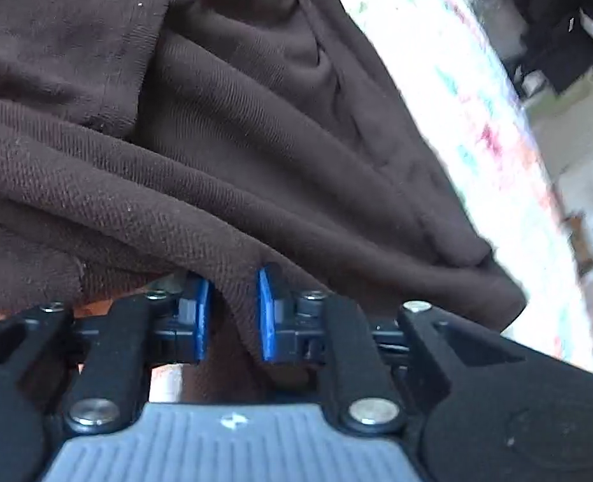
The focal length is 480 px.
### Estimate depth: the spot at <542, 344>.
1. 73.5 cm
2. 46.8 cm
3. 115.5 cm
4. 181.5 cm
2.

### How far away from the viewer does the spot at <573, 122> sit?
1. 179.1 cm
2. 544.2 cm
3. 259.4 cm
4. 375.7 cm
3.

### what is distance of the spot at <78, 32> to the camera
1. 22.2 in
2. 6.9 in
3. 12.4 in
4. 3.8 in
2.

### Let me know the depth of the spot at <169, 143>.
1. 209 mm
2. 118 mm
1.

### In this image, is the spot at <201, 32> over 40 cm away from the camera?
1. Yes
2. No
2.

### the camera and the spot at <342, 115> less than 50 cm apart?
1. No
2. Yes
2.

